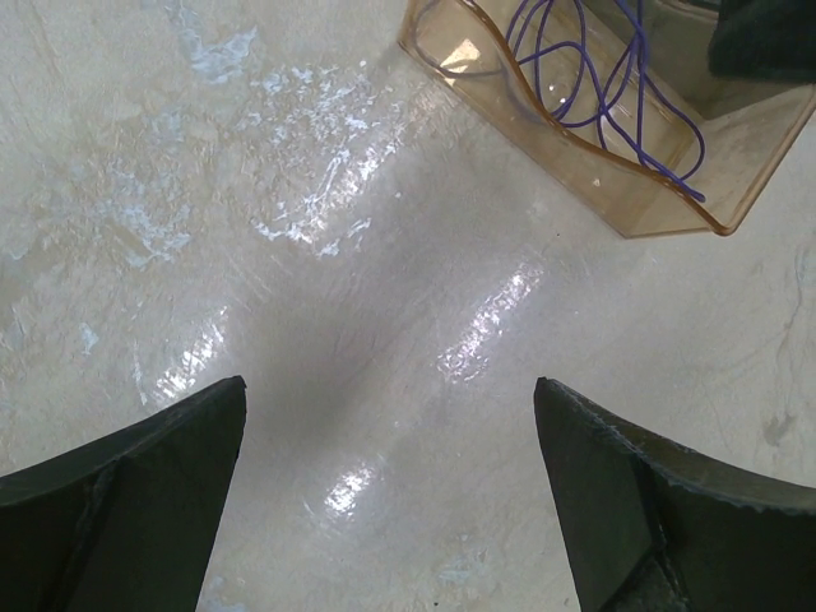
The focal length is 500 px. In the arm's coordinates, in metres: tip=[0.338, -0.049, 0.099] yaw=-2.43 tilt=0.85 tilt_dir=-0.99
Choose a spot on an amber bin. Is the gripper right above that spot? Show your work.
Amber bin: at (749, 121)
Where the gripper would land: (368, 360)
Offset right in the image ≈ 0.175 m
Offset up in the image ≈ 0.113 m
Image right, in the arm's axes = (cos(yaw), sin(yaw)) = (cos(-2.43), sin(-2.43)) = (-0.757, -0.653)
Image up, in the arm's axes = (-sin(yaw), cos(yaw)) = (0.653, -0.757)
Move = offset right × image right + offset up × image up = 0.175 × (-0.757, -0.653) + 0.113 × (0.653, -0.757) = (-0.059, -0.200) m
Target = tip + move = (0.338, -0.049) + (-0.059, -0.200) = (0.279, -0.249) m
Length of the move = √((-0.059)² + (-0.200)²) = 0.209 m
Lined up (within 0.02 m)? 0.209 ≥ 0.02, so no
